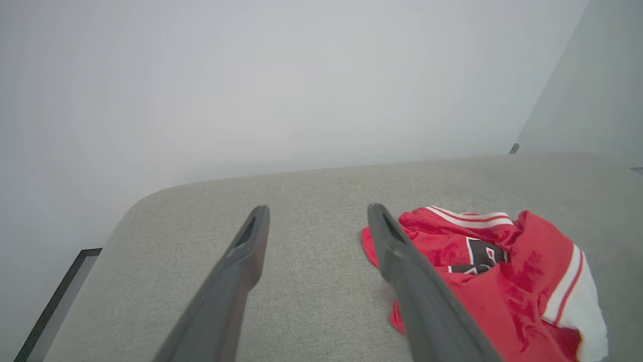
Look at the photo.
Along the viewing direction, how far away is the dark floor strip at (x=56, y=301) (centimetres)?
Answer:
59.5
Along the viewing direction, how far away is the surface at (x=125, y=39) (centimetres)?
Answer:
40.0
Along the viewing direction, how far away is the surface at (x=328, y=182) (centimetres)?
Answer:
43.5
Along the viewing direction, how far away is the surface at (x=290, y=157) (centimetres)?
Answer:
61.7
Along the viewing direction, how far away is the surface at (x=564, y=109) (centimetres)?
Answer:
60.9
